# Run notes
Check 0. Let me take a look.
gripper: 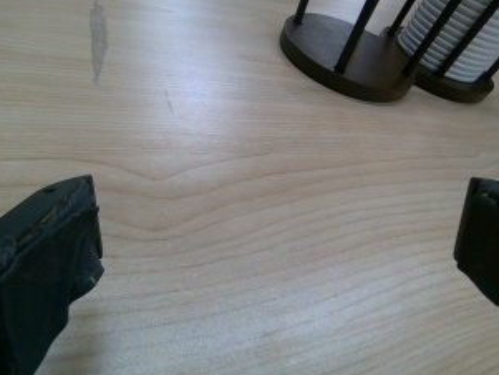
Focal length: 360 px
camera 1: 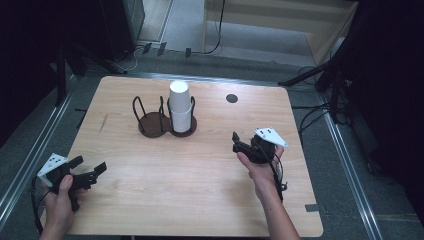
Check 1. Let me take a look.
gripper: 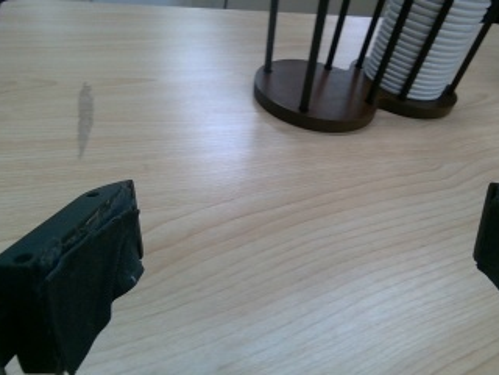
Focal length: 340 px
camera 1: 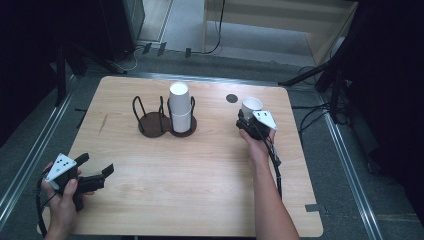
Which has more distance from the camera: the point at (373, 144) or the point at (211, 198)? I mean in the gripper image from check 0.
the point at (373, 144)
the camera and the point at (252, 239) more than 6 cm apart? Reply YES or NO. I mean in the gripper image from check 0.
YES
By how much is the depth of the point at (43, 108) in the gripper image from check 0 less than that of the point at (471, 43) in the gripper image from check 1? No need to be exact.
12 cm
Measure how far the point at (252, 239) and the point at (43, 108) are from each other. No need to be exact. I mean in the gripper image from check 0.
11 cm
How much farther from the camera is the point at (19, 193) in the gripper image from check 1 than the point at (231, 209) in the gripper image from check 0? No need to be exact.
3 cm
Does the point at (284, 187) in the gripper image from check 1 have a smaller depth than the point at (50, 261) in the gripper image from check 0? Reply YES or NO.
NO
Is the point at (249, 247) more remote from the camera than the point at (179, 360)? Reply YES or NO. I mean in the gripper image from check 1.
YES
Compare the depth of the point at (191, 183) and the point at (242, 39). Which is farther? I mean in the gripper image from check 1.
the point at (242, 39)
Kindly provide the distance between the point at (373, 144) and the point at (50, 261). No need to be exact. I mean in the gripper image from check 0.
19 cm
